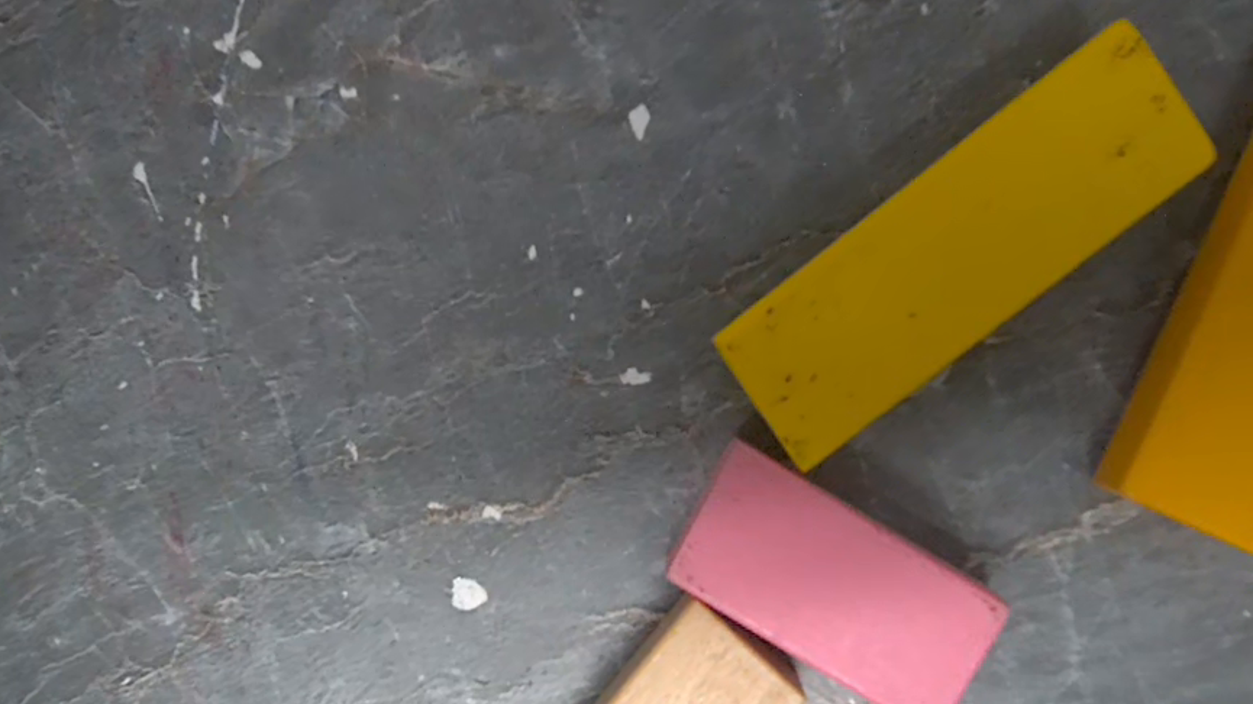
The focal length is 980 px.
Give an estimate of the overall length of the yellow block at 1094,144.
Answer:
around 92 mm
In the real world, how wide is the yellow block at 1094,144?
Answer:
around 30 mm
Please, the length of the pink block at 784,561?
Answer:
around 60 mm
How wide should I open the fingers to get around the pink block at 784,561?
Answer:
around 29 mm
